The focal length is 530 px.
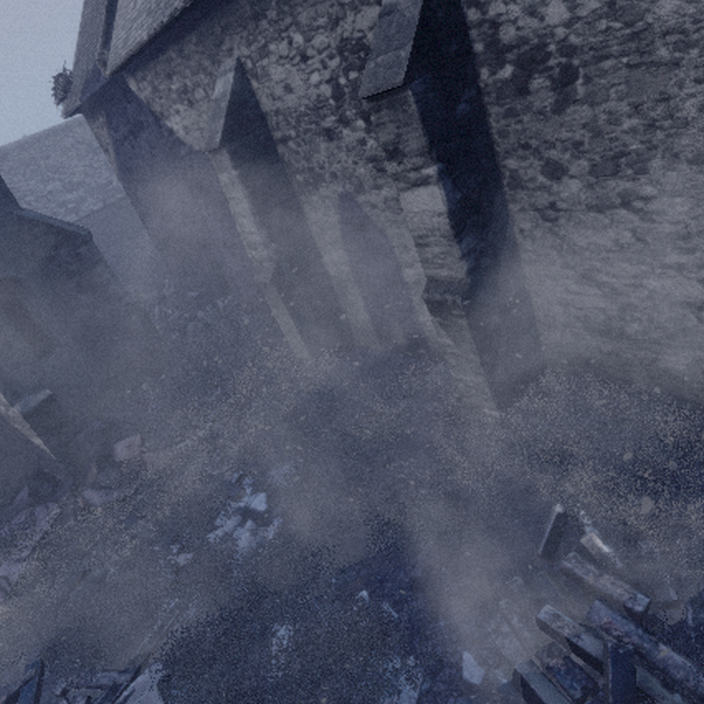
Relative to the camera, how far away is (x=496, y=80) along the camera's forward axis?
18.9ft

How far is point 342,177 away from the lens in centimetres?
840

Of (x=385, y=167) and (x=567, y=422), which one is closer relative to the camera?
(x=567, y=422)

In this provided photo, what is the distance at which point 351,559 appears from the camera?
6.71m

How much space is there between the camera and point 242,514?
8.05 m

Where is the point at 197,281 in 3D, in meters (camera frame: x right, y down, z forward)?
(-5.35, -2.45, 17.67)

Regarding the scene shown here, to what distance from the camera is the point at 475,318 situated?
6.59 metres

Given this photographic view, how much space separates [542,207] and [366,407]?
401 centimetres

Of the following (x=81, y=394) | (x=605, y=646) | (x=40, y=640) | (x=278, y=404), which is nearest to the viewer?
(x=605, y=646)

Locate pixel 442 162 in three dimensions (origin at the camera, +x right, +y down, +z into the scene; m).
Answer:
(0.97, -2.08, 5.75)

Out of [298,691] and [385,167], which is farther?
[385,167]

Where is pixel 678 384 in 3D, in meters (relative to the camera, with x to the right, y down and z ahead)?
(3.78, 0.35, 6.56)

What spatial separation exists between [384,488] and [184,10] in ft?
26.7

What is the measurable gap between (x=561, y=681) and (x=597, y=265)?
4.20m

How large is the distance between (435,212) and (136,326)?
8.86 m

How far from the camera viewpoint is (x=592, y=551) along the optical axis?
5407 mm

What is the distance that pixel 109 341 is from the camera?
1228 cm

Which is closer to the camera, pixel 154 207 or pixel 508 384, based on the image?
pixel 508 384

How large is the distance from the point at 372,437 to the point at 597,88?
539 cm

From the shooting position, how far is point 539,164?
6019mm

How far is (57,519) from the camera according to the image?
8.99 m

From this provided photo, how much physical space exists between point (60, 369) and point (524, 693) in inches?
406

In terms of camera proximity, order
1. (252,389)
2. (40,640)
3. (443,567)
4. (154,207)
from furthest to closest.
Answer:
(154,207)
(252,389)
(40,640)
(443,567)
